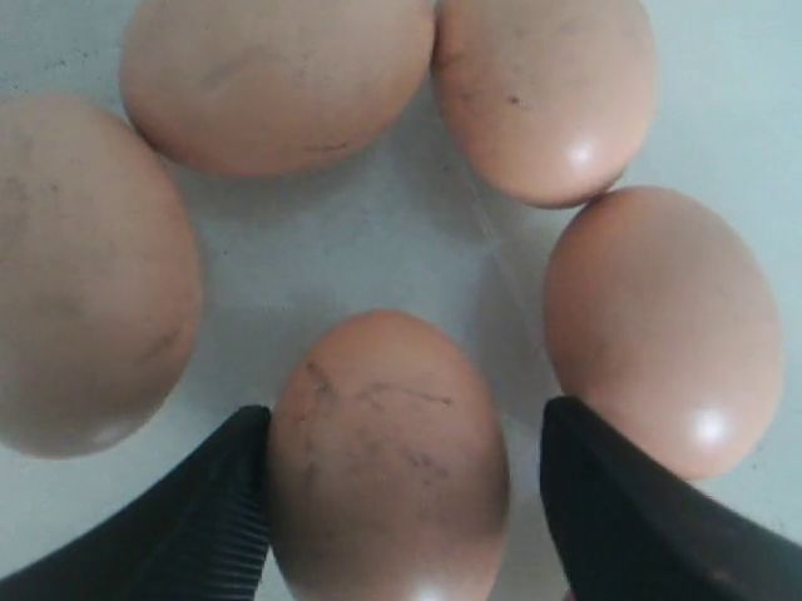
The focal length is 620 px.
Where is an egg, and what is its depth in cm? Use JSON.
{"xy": [389, 475], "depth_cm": 9.2}
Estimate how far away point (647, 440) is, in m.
0.110
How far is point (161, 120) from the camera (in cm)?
10.2
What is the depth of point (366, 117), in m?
0.108
